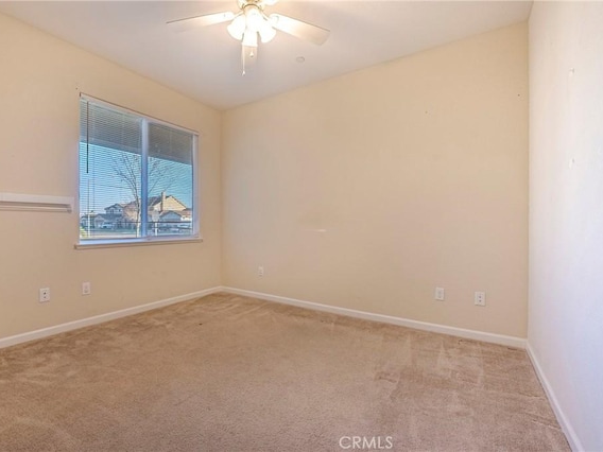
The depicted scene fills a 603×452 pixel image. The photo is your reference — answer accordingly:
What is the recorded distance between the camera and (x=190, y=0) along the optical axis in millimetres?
2071

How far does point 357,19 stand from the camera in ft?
7.61

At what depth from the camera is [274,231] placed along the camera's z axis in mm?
3711

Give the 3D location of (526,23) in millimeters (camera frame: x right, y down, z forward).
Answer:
(1704, -1541, 2398)

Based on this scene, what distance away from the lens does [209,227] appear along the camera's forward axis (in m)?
4.02

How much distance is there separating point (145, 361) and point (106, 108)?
242cm

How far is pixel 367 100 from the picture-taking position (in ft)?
10.00

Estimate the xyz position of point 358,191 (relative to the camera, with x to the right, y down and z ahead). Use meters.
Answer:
(0.57, -0.35, 3.11)

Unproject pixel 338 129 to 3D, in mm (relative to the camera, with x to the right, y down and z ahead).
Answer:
(379, -1012, 3223)

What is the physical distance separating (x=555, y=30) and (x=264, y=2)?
1715 mm

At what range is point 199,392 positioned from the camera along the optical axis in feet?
5.61

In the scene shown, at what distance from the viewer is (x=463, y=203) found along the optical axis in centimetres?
261

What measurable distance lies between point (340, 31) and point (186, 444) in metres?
2.89

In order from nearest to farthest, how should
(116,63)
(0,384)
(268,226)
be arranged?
(0,384) < (116,63) < (268,226)

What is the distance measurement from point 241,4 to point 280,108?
1.63 metres

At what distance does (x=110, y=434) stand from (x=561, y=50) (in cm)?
290

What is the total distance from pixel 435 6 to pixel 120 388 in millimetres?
3246

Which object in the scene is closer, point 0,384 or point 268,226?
point 0,384

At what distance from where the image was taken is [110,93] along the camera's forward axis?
9.48 ft

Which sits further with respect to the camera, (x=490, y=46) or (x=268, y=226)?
(x=268, y=226)

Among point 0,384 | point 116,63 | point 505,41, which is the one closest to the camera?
point 0,384

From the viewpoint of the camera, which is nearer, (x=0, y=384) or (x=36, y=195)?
(x=0, y=384)

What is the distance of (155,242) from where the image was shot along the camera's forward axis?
3.33m
